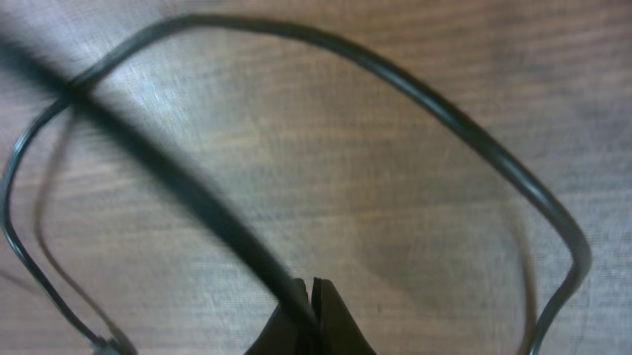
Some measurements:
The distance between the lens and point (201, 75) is 10.3 centimetres.
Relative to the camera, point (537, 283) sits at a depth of 10.7 centimetres.
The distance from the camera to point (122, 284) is 14.2 centimetres.
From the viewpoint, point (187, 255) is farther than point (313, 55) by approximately 3.4 centimetres.
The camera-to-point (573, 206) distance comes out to 9.7 centimetres.
